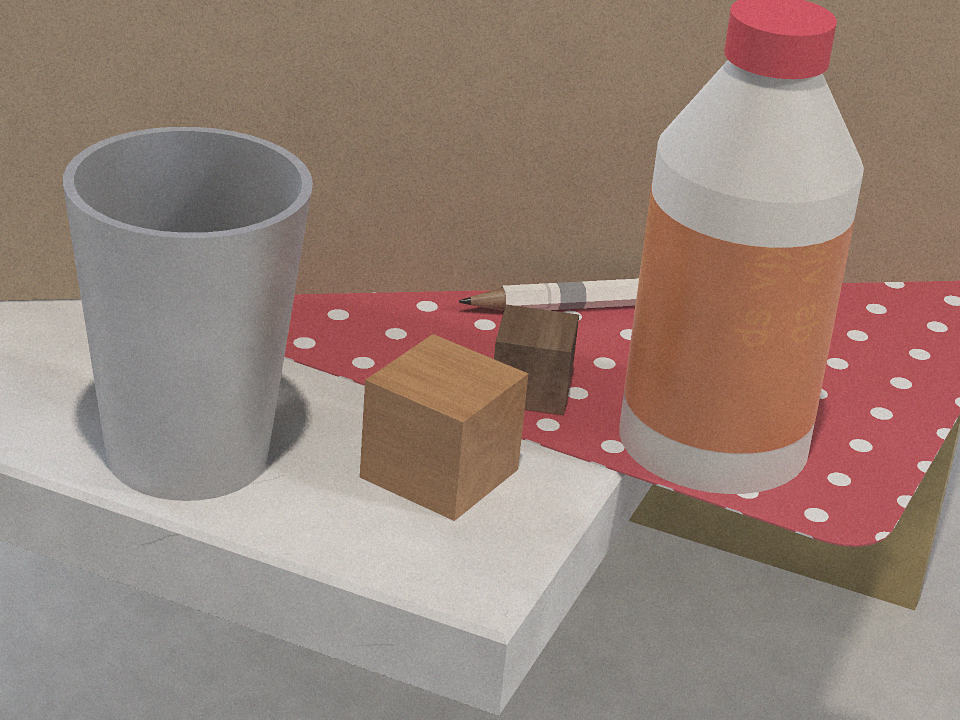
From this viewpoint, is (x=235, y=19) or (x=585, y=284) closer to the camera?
(x=235, y=19)

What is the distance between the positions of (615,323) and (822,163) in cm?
14.7

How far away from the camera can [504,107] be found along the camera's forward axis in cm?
68.3

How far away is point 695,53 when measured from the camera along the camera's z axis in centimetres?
68.5

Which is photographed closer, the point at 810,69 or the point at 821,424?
the point at 810,69

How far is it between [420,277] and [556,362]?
8.7cm

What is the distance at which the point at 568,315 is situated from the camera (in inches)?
25.98

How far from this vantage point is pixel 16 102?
65.1 centimetres

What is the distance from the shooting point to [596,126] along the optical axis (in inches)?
27.28

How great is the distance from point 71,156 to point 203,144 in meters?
0.083

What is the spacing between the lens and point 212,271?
550mm

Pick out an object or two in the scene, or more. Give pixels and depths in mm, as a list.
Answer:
- cube [539,353]: 643 mm
- cup [187,299]: 554 mm

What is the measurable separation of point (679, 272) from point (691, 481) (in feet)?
0.228

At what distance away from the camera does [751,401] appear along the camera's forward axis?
60.5cm

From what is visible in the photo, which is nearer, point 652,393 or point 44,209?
point 652,393

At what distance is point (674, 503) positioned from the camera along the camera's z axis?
1782 mm

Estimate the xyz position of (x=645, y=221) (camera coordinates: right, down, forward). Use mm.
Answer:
(58, -49, 716)

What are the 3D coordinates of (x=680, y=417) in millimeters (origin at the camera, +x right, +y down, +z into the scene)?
(60, 17, 613)
